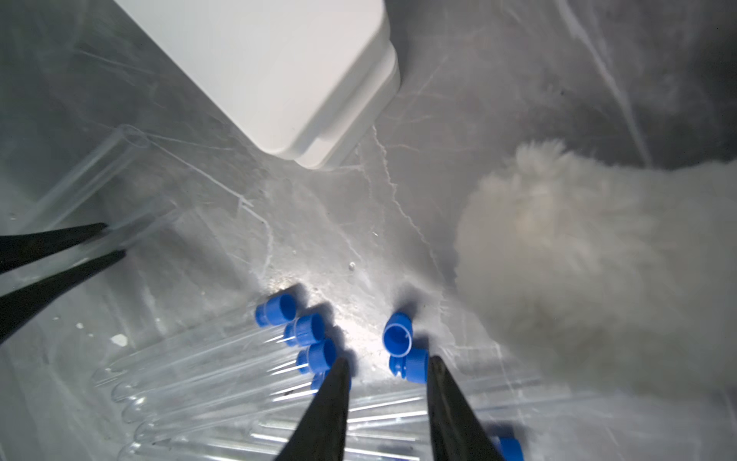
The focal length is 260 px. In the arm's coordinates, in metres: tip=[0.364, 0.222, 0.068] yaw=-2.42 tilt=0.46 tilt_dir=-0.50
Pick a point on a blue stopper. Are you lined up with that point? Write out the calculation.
Blue stopper: at (397, 330)
Going straight down, the gripper lands at: (394, 327)
Gap right in the image ~ 0.002 m
Gap up in the image ~ -0.002 m
Image right, in the arm's axes = (cos(yaw), sin(yaw)) = (cos(-2.42), sin(-2.42)) = (-0.751, -0.661)
Image up, in the arm's axes = (-sin(yaw), cos(yaw)) = (0.661, -0.751)
Move = gap right * image right + gap up * image up = 0.002 * (-0.751, -0.661) + (-0.002) * (0.661, -0.751) = (-0.003, 0.000) m
Target = tip + move = (0.364, 0.222) + (-0.003, 0.000) = (0.361, 0.222) m
Distance to move = sqrt((-0.003)**2 + 0.000**2) = 0.003 m
Lined up (within 0.02 m)? 0.003 < 0.02, so yes
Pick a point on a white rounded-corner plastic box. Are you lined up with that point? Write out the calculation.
White rounded-corner plastic box: at (293, 64)
Going straight down, the gripper lands at: (394, 327)
Gap right in the image ~ -0.031 m
Gap up in the image ~ 0.103 m
Image right, in the arm's axes = (cos(yaw), sin(yaw)) = (cos(-2.42), sin(-2.42)) = (-0.751, -0.661)
Image up, in the arm's axes = (-sin(yaw), cos(yaw)) = (0.661, -0.751)
Move = gap right * image right + gap up * image up = -0.031 * (-0.751, -0.661) + 0.103 * (0.661, -0.751) = (0.091, -0.057) m
Target = tip + move = (0.364, 0.222) + (0.091, -0.057) = (0.455, 0.165) m
Distance to move = sqrt(0.091**2 + (-0.057)**2) = 0.107 m
Lined up (within 0.02 m)? 0.107 >= 0.02, so no
